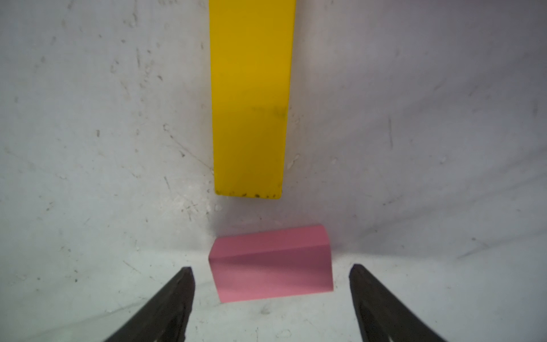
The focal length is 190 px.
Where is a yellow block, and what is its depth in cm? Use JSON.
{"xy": [251, 26], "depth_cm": 6.7}
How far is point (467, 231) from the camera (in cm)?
10.5
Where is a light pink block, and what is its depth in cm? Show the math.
Position in the image: (280, 262)
Edges: (212, 271), (330, 257)
Size in the image = √((330 - 212)² + (271 - 257)²) = 119 px
Real size ≈ 6.0 cm
Distance = focal length · real size / size in the image = 190 · 6.0 / 119 = 9.6 cm
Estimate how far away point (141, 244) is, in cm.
11.2
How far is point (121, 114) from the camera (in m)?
0.09
